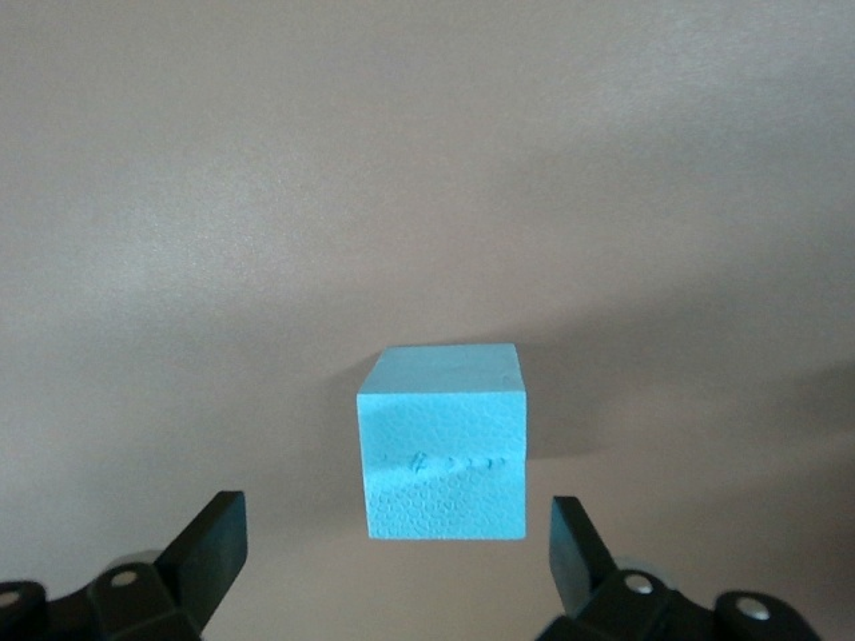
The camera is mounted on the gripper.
Let me know the depth of the light blue block seen at 442,440. Report lengths in m. 0.185m
Looking at the gripper, is the light blue block seen at 442,440 off to its left or its right? Right
Using the camera on my hand, how far up or down is the light blue block seen at 442,440 from where I point in m? 0.020m up
